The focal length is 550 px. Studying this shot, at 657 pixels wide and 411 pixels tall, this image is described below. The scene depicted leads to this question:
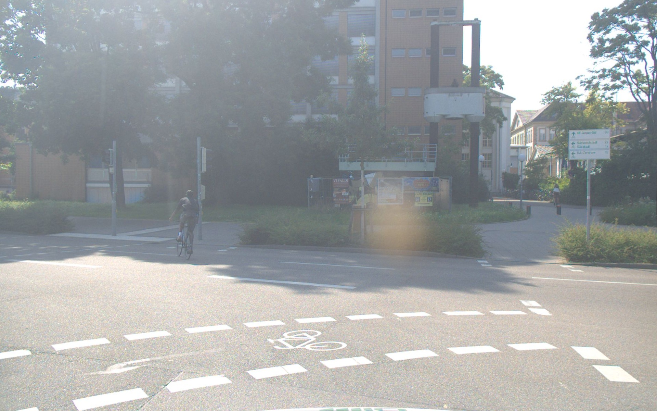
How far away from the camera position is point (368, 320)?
7.18 m

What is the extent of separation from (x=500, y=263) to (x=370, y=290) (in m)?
5.64

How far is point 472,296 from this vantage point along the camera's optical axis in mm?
9114

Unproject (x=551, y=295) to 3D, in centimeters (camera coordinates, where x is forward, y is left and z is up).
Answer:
(931, -367, -150)

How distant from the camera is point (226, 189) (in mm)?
33698

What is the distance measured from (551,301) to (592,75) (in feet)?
129

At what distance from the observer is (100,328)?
656cm

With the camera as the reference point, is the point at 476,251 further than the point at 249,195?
No

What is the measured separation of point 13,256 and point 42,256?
0.66 metres

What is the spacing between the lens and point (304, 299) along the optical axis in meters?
8.59

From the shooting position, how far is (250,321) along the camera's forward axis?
6.98 metres

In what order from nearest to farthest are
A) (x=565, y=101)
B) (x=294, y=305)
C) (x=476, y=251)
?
(x=294, y=305)
(x=476, y=251)
(x=565, y=101)

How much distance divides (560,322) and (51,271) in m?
9.84

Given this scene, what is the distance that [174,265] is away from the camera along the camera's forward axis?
41.8 feet

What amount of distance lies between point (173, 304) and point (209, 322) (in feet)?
4.20

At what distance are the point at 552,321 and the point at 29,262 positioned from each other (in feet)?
38.3

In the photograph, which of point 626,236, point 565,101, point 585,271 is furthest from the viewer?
point 565,101

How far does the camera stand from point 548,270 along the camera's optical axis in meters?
12.8

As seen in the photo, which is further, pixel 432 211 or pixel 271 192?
pixel 271 192

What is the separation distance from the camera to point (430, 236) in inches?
631

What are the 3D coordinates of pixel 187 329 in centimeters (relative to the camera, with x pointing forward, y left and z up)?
(653, 173, -144)

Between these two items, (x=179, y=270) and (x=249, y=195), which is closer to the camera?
(x=179, y=270)

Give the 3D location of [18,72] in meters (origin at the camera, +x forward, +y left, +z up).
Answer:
(27.93, 15.94, 6.22)
